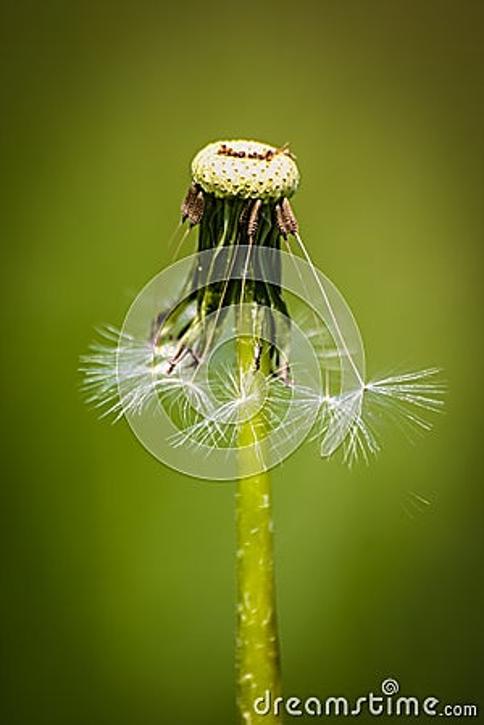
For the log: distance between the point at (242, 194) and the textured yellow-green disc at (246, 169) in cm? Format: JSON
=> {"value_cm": 0.3}
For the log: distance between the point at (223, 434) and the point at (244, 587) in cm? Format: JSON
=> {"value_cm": 2.0}
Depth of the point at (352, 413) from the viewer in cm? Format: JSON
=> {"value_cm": 17.1}
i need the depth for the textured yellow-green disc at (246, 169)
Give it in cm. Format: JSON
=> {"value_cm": 14.9}
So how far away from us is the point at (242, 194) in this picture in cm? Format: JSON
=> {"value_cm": 15.0}
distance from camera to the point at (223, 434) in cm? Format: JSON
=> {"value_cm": 16.7}
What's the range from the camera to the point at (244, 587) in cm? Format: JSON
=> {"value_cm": 15.4}
